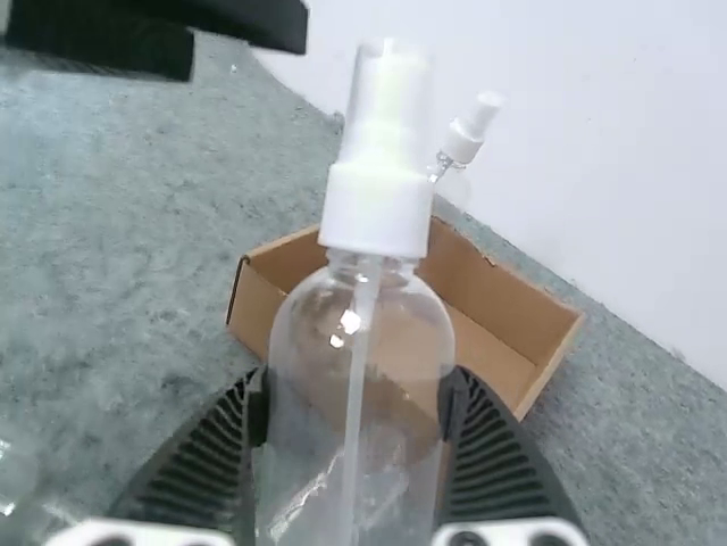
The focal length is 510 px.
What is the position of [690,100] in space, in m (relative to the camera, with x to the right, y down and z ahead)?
(0.238, -0.131, 0.388)

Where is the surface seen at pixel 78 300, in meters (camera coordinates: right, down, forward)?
(-0.158, 0.014, 0.274)

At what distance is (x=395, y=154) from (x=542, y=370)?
219mm

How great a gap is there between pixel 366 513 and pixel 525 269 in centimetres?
38.3

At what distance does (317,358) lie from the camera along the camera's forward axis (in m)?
0.118

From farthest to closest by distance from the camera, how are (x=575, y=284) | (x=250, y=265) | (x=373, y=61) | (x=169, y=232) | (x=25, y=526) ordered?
(x=575, y=284) → (x=169, y=232) → (x=250, y=265) → (x=25, y=526) → (x=373, y=61)

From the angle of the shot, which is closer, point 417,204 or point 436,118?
point 417,204

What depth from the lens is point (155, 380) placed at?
25.3 cm

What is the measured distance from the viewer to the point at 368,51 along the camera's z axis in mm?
108

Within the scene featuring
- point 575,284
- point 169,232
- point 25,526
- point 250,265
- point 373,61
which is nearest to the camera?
point 373,61

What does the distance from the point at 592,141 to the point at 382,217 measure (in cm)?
39.1

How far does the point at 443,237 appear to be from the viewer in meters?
0.368

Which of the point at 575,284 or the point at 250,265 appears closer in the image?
the point at 250,265

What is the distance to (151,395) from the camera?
247 millimetres

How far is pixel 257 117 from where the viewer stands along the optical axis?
0.522 metres

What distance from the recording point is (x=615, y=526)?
0.283 m

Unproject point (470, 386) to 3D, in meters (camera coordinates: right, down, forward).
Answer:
(0.023, 0.027, 0.123)

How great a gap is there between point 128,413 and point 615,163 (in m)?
0.402

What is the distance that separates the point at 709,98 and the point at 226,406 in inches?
16.52

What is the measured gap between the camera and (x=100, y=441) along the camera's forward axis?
22.2 cm

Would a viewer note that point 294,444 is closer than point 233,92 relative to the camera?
Yes

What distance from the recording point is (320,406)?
11.9 centimetres

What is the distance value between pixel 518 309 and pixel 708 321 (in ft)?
0.601
